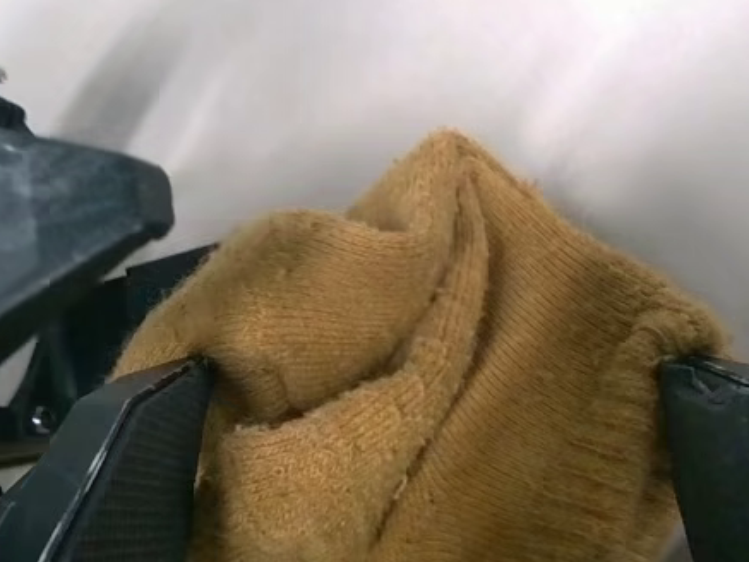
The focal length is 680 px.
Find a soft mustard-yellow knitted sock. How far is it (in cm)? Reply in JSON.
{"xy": [434, 490], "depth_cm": 9.4}
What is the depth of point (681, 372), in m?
0.084
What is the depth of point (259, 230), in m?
0.093
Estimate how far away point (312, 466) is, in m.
0.088
